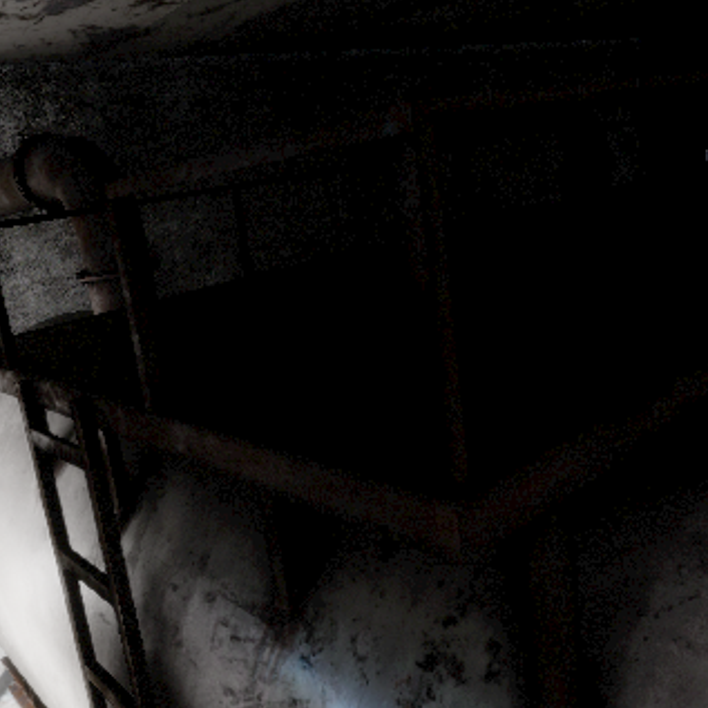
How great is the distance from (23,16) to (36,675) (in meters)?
6.59

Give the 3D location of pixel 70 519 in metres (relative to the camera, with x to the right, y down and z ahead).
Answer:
(-1.71, 0.99, 4.02)

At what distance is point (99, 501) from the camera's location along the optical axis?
2.55m

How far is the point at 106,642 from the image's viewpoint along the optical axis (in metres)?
3.49

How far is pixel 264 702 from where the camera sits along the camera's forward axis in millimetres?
2664

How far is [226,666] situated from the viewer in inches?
112

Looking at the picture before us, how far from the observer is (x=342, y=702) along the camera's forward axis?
8.00 feet

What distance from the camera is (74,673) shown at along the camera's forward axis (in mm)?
3766

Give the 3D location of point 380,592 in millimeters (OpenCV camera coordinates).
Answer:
(62, 828, 2541)

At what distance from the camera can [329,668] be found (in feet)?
8.28

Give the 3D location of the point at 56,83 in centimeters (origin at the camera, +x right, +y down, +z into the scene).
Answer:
(-425, -384, 949)

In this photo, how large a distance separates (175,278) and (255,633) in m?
9.03

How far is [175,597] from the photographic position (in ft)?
10.4

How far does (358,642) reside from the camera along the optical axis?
2.50 m

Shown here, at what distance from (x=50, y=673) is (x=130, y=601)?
6.45 feet
